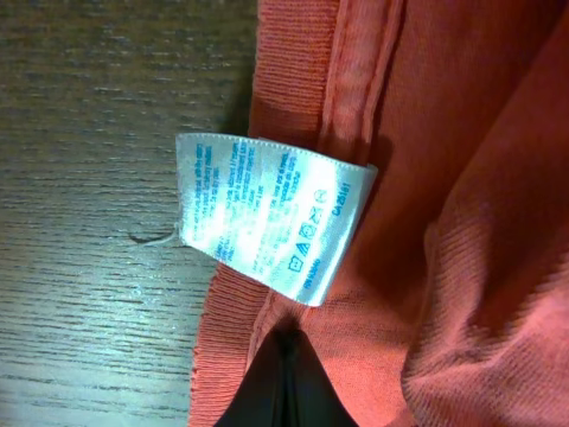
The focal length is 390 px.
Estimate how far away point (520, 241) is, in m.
0.076
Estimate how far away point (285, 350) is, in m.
0.080
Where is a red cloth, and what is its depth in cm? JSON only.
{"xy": [487, 324], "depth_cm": 8.1}
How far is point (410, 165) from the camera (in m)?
0.079
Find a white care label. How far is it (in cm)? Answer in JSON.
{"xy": [272, 196], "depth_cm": 7.9}
